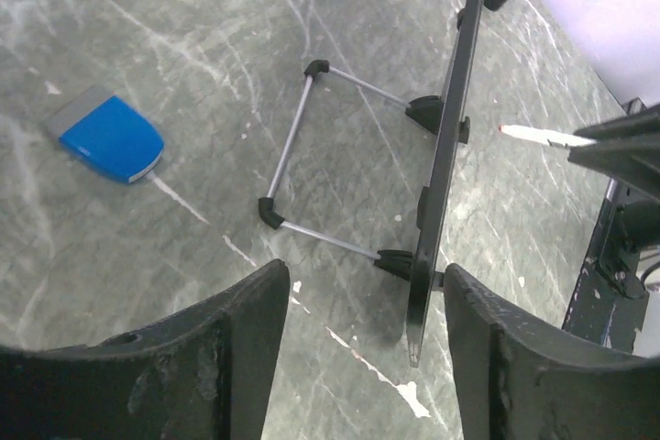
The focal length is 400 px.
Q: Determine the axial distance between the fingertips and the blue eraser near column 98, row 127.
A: 11 centimeters.
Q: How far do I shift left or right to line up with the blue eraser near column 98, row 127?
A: Left: 17 centimeters.
